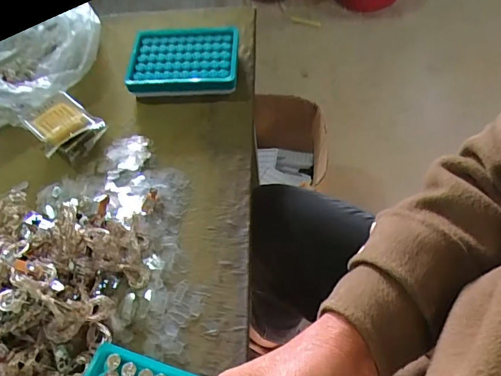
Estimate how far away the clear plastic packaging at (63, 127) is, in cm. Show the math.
Edge pixels: (47, 100), (86, 154)
True span ≈ 7.4 cm
Span in pixels = √((86 - 47)² + (154 - 100)²) = 67 px
Focal length ≈ 430 px
Depth = focal length · true span / span in pixels = 430 · 7.4 / 67 = 47.5 cm
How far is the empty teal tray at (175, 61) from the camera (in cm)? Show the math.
Edge pixels: (127, 65), (238, 61)
True span ≈ 13.6 cm
Span in pixels = √((238 - 127)² + (65 - 61)²) = 111 px
Depth = focal length · true span / span in pixels = 430 · 13.6 / 111 = 52.7 cm
